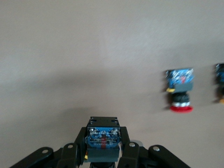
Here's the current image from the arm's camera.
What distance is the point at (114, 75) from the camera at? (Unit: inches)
about 9.7 inches
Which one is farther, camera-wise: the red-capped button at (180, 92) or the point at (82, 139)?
the red-capped button at (180, 92)
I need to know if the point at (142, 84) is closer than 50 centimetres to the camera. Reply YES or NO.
YES
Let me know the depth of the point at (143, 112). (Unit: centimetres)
about 26.1 centimetres
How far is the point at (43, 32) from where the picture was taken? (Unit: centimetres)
about 22.9 centimetres
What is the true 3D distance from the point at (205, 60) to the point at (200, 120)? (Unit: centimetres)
about 11.9 centimetres
